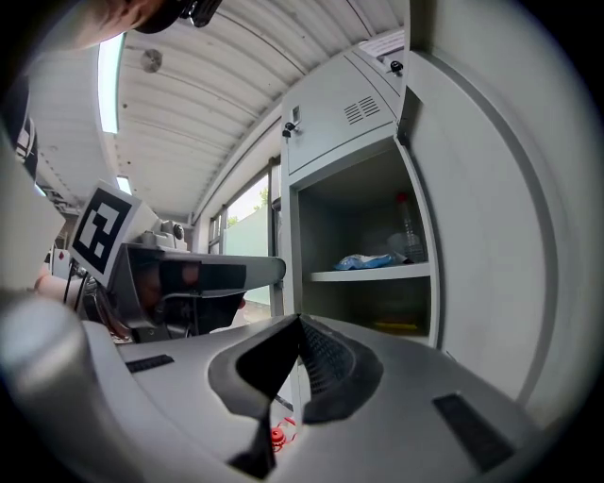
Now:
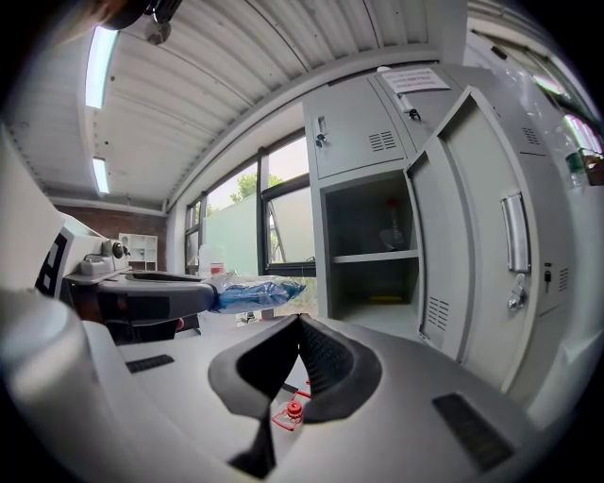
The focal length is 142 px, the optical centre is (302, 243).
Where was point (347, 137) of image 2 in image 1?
[321, 118]
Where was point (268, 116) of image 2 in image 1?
[273, 126]
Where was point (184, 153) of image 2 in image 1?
[202, 169]
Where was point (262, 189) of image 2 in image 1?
[273, 198]
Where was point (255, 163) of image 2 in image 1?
[267, 174]
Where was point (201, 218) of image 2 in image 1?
[222, 230]
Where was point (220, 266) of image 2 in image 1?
hidden
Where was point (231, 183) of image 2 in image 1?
[249, 196]
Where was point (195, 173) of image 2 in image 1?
[214, 187]
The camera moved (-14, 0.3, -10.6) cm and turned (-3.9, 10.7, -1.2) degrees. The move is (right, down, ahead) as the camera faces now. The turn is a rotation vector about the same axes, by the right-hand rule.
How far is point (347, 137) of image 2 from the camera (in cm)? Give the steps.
Match in image 1: (321, 118)
Lens distortion: too large to triangulate
Estimated depth ≈ 37.3 cm
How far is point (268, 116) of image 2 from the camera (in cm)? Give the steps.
Match in image 1: (273, 126)
Lens distortion: too large to triangulate
Estimated depth ≈ 122.1 cm
